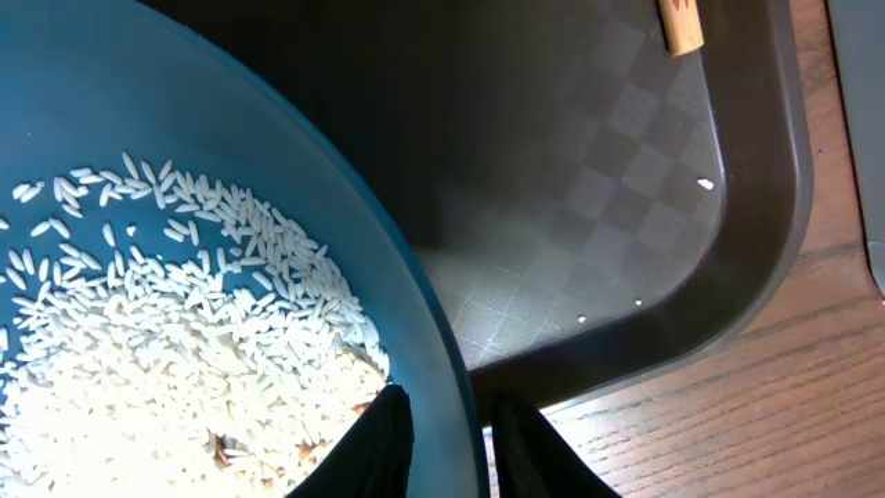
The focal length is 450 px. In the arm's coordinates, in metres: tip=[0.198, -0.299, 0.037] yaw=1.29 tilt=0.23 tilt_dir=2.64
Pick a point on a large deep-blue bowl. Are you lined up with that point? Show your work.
Large deep-blue bowl: pixel (118, 83)
Where the gripper would land: (435, 325)
Error right in the image ≈ -0.073 m
Error up in the image ≈ 0.068 m
Image right, in the arm's axes = (cos(yaw), sin(yaw)) = (cos(1.29), sin(1.29)) = (0.277, 0.961)
Image up, in the arm's axes = (-sin(yaw), cos(yaw)) = (-0.961, 0.277)
Move = error right × image right + error up × image up = -0.073 × (0.277, 0.961) + 0.068 × (-0.961, 0.277) = (-0.086, -0.051) m
Target = tip + move = (0.198, -0.299) + (-0.086, -0.051) = (0.112, -0.350) m
Distance to move = √((-0.086)² + (-0.051)²) = 0.100 m
Lined up (within 0.02 m)? 0.100 ≥ 0.02, so no
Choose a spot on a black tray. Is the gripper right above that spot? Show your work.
Black tray: pixel (533, 136)
Where the gripper would land: (435, 325)
Error right in the image ≈ 0.026 m
Error up in the image ≈ 0.057 m
Image right, in the arm's axes = (cos(yaw), sin(yaw)) = (cos(1.29), sin(1.29)) = (0.277, 0.961)
Image up, in the arm's axes = (-sin(yaw), cos(yaw)) = (-0.961, 0.277)
Move = error right × image right + error up × image up = 0.026 × (0.277, 0.961) + 0.057 × (-0.961, 0.277) = (-0.048, 0.041) m
Target = tip + move = (0.198, -0.299) + (-0.048, 0.041) = (0.150, -0.258) m
Distance to move = √((-0.048)² + 0.041²) = 0.063 m
Lined up (within 0.02 m)? 0.063 ≥ 0.02, so no
